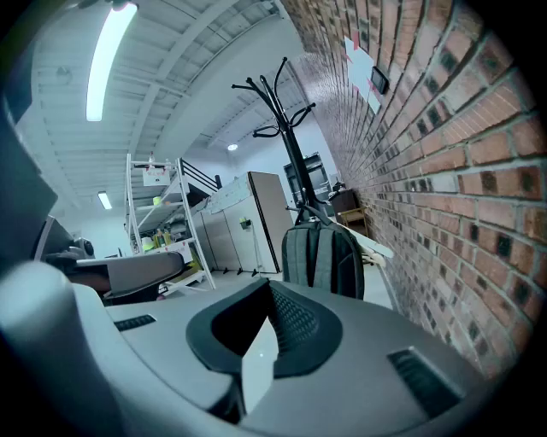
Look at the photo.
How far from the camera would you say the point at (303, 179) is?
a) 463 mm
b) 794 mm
a
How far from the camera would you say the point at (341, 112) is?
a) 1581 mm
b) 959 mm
b
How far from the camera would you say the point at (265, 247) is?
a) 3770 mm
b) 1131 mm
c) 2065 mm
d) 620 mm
c
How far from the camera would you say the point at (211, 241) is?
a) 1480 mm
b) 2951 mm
b
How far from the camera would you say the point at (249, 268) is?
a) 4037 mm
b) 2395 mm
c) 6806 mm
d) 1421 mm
b
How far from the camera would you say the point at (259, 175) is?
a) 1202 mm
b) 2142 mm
b
